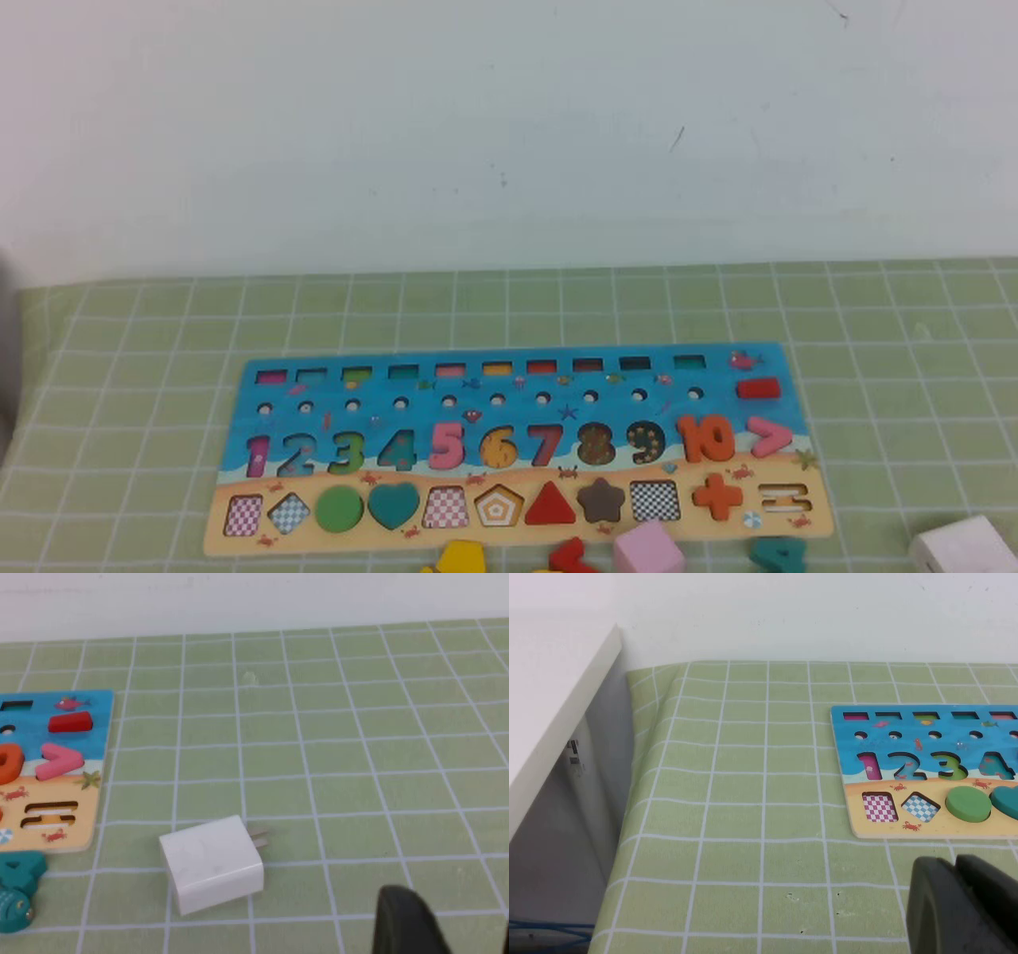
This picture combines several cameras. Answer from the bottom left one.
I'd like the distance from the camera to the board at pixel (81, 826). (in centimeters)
About 38.8 cm.

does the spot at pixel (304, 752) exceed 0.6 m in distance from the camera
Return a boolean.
False

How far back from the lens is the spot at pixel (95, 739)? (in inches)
About 17.6 in.

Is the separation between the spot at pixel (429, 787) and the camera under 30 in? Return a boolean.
True

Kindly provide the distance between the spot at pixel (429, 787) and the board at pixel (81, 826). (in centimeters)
About 24.2 cm.

